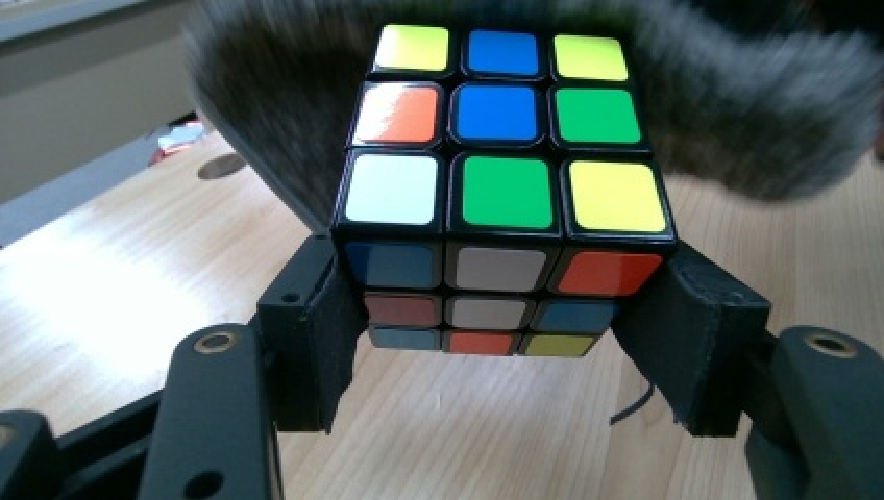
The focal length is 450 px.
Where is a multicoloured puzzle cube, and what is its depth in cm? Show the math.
Position in the image: (505, 228)
Opposite edges: (343, 183), (666, 203)
Size in the image = sqrt((666 - 343)^2 + (203 - 183)^2) = 324 px
Real size: about 5.9 cm
Distance = focal length * real size / size in the image = 450 * 5.9 / 324 = 8.2 cm
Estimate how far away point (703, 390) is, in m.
0.073
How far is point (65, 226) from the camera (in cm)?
37.0
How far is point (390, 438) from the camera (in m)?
0.187
